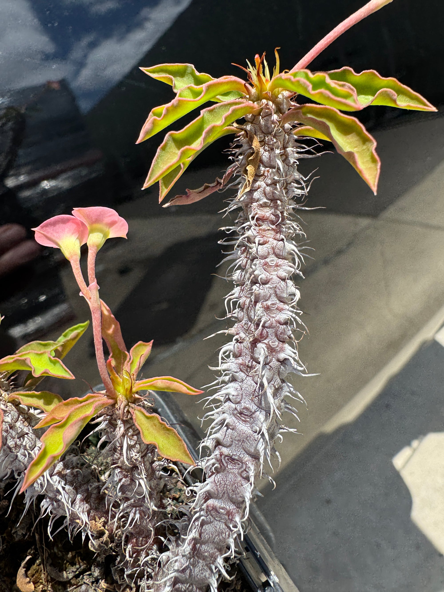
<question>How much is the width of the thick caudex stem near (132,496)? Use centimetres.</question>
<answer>1.4</answer>
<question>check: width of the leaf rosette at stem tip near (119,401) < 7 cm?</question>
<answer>yes</answer>
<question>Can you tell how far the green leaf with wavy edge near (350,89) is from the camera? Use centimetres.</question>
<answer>10.8</answer>
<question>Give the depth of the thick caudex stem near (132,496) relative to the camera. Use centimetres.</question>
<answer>14.7</answer>
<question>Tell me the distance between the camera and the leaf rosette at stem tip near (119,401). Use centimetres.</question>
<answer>13.3</answer>
